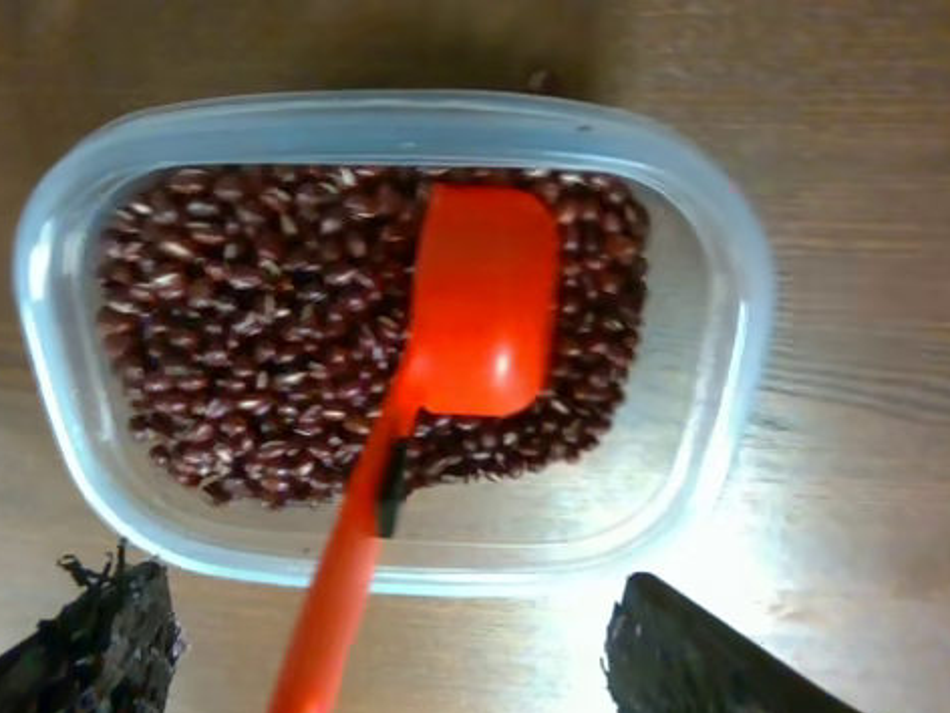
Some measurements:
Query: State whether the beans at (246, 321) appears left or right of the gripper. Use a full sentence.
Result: With respect to the fingers, the beans at (246, 321) is located on the left.
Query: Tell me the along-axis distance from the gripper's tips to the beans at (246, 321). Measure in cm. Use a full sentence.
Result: The forward offset of the beans at (246, 321) from the gripper's fingertips along the approach axis is 8 cm.
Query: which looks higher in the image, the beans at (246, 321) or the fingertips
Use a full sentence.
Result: In the image, the beans at (246, 321) appears higher than the fingertips.
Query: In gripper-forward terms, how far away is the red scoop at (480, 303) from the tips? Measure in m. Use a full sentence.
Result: Depth-wise, along the approach, the red scoop at (480, 303) lies in front of the fingers by 0.06 m.
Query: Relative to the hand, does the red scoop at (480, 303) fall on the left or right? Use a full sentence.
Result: The lateral correction needed for the red scoop at (480, 303) is to the right.
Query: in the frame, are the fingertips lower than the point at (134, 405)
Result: Yes.
